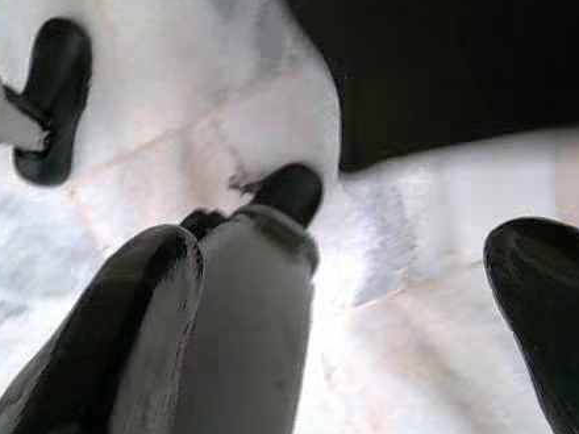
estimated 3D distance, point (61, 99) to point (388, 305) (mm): 448
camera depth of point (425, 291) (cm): 62
